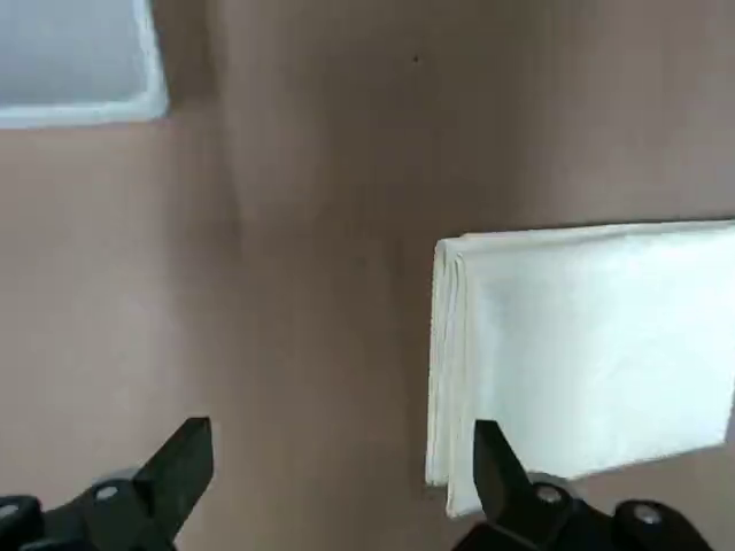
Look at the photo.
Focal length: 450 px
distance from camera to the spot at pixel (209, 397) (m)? 0.332 m
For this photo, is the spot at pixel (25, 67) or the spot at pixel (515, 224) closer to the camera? the spot at pixel (25, 67)
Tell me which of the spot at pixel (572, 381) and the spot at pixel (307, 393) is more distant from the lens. the spot at pixel (572, 381)
